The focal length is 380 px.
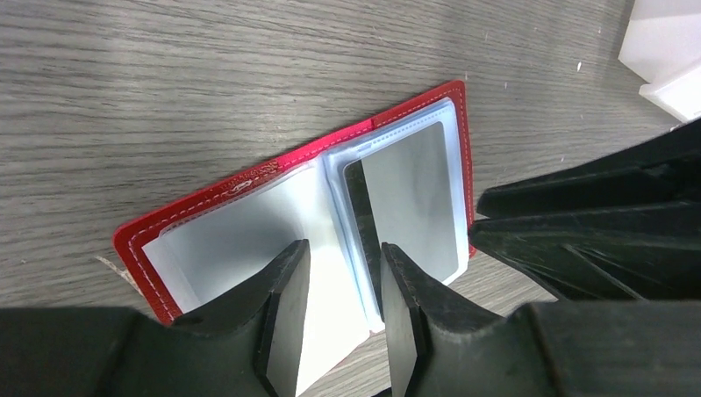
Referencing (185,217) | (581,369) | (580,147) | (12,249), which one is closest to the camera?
(581,369)

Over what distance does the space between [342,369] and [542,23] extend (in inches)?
8.59

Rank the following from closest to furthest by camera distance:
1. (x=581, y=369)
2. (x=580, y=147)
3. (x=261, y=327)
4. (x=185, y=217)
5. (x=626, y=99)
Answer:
1. (x=581, y=369)
2. (x=261, y=327)
3. (x=185, y=217)
4. (x=580, y=147)
5. (x=626, y=99)

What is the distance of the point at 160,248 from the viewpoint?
123 millimetres

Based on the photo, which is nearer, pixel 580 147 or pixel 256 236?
pixel 256 236

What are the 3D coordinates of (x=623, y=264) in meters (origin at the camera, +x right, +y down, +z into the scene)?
(0.097, 0.024, 0.134)

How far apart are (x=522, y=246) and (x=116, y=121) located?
0.479 feet

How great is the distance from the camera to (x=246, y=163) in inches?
5.27

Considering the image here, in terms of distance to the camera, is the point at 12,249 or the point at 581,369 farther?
the point at 12,249

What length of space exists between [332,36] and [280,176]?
0.055 meters

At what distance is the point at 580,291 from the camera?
0.150 metres

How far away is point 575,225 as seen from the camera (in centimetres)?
13.4

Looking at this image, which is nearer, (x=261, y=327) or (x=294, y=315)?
(x=261, y=327)

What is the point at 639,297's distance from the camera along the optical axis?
135mm

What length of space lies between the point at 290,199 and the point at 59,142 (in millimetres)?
73

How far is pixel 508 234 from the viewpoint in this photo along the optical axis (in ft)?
0.486

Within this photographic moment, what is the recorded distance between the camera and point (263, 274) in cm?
10.6

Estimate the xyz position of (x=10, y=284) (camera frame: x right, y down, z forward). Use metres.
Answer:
(-0.094, 0.024, 0.103)

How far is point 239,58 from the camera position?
12.3cm

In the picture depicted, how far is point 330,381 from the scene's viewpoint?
18.8 centimetres

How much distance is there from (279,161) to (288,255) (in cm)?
3.6

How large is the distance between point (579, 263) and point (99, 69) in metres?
0.170

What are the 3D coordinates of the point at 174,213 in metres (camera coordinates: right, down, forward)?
(-0.058, 0.005, 0.123)
